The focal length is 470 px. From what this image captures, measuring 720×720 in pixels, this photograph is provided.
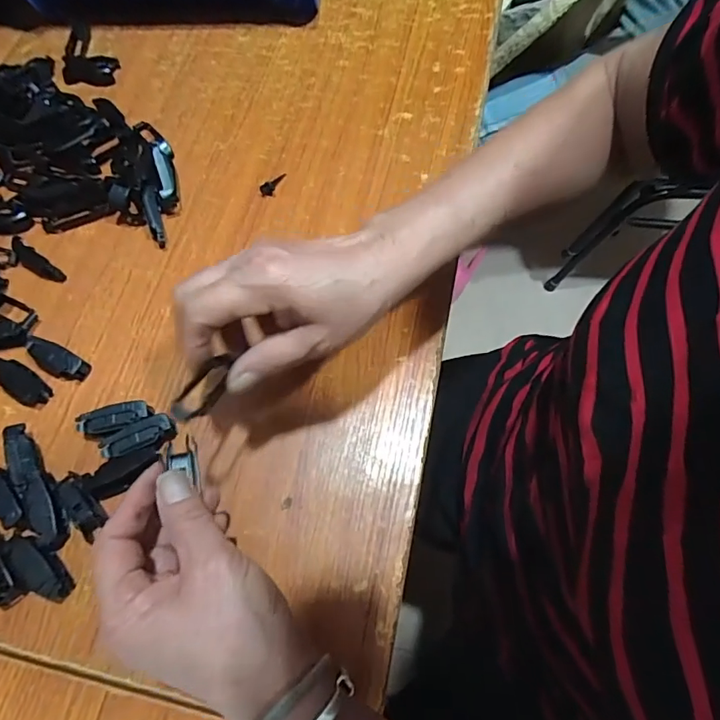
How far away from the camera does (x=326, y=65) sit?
1.575ft

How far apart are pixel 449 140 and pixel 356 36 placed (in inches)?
6.61

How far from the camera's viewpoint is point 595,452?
0.793 feet

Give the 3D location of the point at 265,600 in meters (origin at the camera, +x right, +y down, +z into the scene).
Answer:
(-0.044, 0.113, 0.223)

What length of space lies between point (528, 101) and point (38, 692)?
79.1cm

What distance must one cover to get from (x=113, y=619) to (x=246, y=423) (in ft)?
0.495

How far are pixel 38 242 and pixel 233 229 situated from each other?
0.165m

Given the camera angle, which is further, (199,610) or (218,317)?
(218,317)

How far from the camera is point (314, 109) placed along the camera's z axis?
46.1 cm

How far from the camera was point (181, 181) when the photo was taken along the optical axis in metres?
0.434

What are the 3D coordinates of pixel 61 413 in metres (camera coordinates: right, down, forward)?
(-0.220, 0.039, 0.350)

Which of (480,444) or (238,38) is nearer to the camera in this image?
(480,444)

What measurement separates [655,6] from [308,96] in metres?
0.526

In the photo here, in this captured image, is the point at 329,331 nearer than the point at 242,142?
Yes

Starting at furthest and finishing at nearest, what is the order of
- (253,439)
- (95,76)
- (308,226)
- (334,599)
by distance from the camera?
(95,76), (308,226), (253,439), (334,599)

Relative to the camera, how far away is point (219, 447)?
1.116 ft

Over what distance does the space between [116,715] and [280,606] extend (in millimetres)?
148

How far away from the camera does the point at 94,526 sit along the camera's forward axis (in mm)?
310

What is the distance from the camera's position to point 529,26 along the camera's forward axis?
569 millimetres

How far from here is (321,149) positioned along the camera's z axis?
1.458 ft

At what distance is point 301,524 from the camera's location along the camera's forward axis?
0.318 metres

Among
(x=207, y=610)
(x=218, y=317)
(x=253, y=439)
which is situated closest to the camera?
(x=207, y=610)

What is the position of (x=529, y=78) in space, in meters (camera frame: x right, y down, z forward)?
(0.236, -0.392, 0.661)
